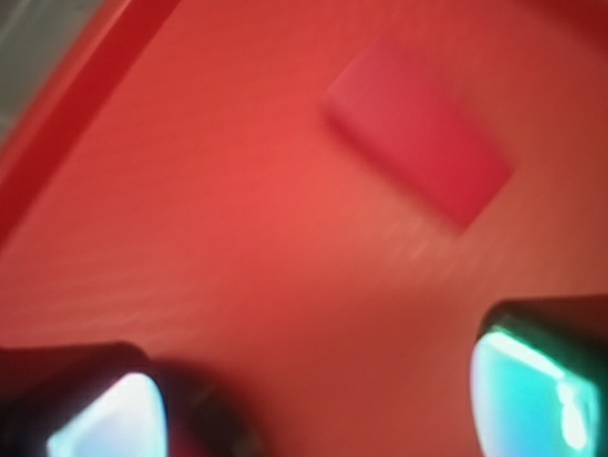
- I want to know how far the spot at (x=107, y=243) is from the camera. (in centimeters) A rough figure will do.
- 18 centimeters.
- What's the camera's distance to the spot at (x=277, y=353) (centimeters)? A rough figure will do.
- It's about 16 centimeters away.
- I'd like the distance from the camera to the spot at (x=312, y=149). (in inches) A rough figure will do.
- The depth is 7 inches.
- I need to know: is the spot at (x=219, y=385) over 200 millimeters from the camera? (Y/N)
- N
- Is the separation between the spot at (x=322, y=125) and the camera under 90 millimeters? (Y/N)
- N
